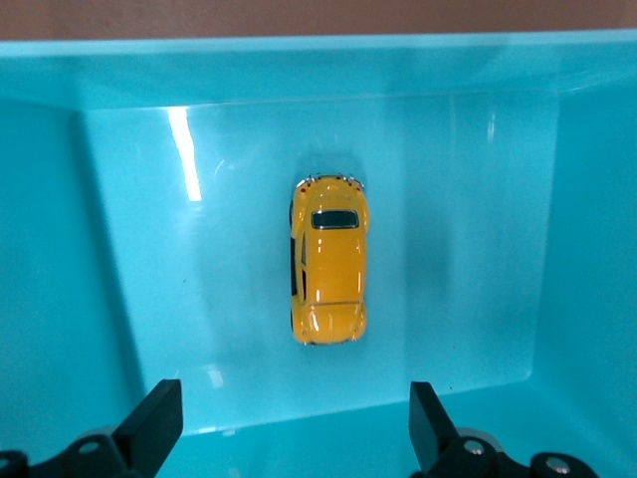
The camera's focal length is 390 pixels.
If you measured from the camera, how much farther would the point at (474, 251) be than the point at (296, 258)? approximately 4.9 centimeters
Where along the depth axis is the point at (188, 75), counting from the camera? approximately 14.4 centimeters
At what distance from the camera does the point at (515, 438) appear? approximately 25.5 centimeters
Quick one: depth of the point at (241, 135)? approximately 21.9 centimeters
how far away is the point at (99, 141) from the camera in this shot approximately 20.9 centimeters
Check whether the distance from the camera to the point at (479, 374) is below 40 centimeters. yes
